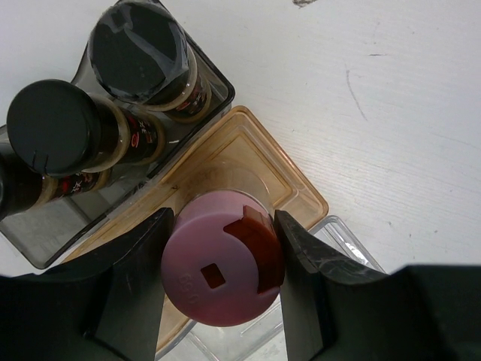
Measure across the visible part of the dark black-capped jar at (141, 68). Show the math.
Actual span ≈ 3.9 cm
Edge pixels: (104, 87), (189, 46)
Apparent span = √((189 − 104)² + (87 − 46)²) = 94 px
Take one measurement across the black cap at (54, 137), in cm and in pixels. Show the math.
Actual span ≈ 4.0 cm
Edge pixels: (54, 80), (54, 176)
Apparent span = 176 − 80 = 96 px
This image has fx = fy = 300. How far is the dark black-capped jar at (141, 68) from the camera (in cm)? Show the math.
Distance from the camera = focal length × actual span ÷ apparent span = 300 × 3.9 ÷ 94 = 12.4 cm
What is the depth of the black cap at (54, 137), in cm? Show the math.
Distance from the camera = focal length × actual span ÷ apparent span = 300 × 4.0 ÷ 96 = 12.5 cm
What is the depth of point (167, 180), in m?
0.195
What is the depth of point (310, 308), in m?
0.086
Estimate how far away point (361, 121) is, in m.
0.225
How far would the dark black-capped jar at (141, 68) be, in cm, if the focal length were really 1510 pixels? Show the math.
Distance from the camera = focal length × actual span ÷ apparent span = 1510 × 3.9 ÷ 94 = 62.6 cm
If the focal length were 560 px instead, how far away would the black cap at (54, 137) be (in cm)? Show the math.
Distance from the camera = focal length × actual span ÷ apparent span = 560 × 4.0 ÷ 96 = 23.3 cm
